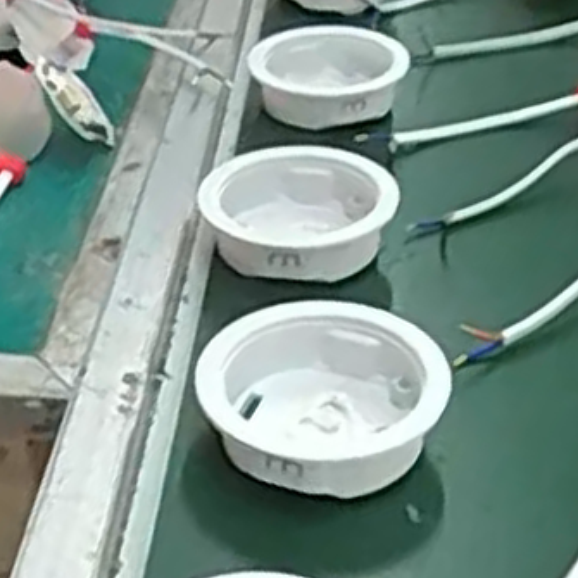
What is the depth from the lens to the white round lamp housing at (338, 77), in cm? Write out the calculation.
Opposite edges: (250, 75), (410, 65)
Real span across the view ≈ 7.6 cm
Span in the image = sqrt((410 - 250)^2 + (75 - 65)^2) = 160 px
Focal length ≈ 1190 px
Distance = focal length * real span / span in the image = 1190 * 7.6 / 160 = 56.5 cm
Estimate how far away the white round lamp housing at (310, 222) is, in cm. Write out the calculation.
Opposite edges: (196, 203), (399, 203)
Real span across the view ≈ 7.7 cm
Span in the image = 399 - 196 = 203 px
Distance = focal length * real span / span in the image = 1190 * 7.7 / 203 = 45.1 cm
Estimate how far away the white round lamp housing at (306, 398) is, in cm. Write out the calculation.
Opposite edges: (192, 382), (453, 382)
Real span across the view ≈ 7.9 cm
Span in the image = 453 - 192 = 261 px
Distance = focal length * real span / span in the image = 1190 * 7.9 / 261 = 36.0 cm
